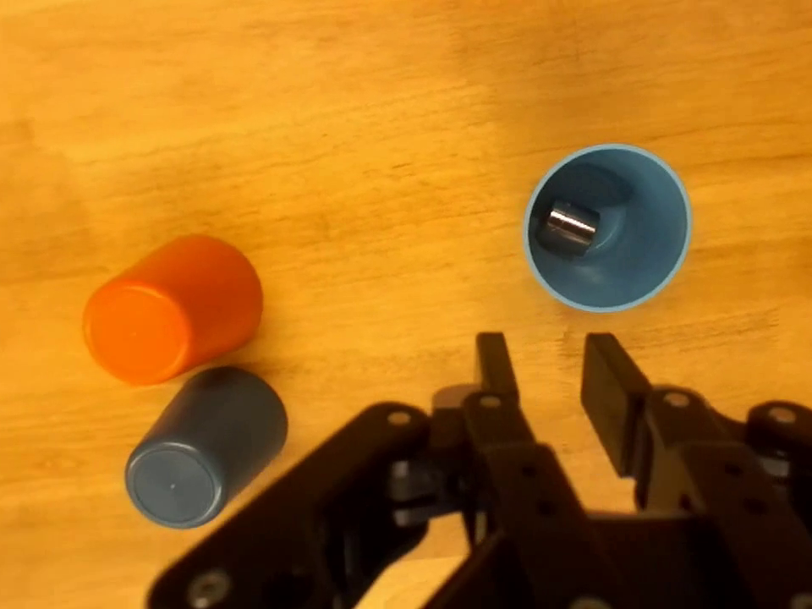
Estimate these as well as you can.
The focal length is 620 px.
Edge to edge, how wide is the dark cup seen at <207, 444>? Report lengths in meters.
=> 0.062m.
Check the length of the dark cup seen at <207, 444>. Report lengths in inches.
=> 4.1in.
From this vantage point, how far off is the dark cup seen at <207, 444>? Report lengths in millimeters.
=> 324mm.
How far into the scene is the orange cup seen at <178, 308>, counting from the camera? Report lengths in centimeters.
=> 30.8cm.
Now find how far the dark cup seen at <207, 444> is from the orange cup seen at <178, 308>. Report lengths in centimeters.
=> 7.3cm.
